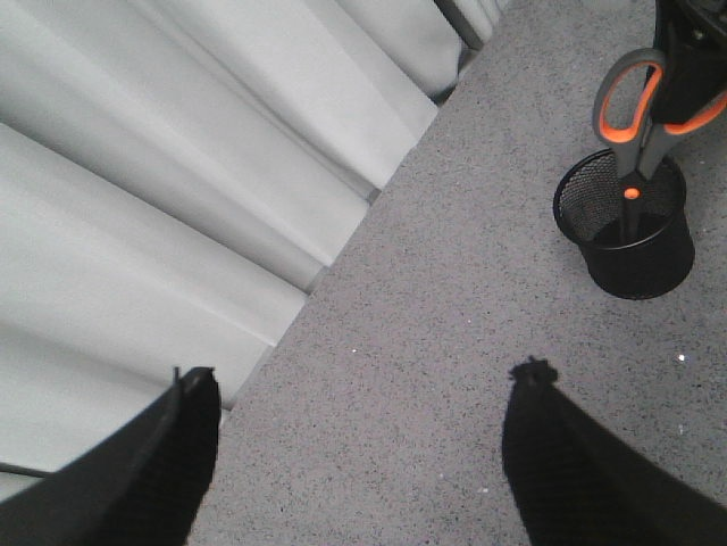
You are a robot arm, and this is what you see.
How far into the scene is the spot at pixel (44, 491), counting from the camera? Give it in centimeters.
6.9 centimeters
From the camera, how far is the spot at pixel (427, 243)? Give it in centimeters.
60.4 centimeters
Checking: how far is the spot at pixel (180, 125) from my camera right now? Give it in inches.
19.0 inches
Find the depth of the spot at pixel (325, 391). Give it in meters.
0.582 meters
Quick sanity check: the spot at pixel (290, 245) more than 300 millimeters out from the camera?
Yes
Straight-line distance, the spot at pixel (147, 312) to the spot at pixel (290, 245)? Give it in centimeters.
16.6 centimeters
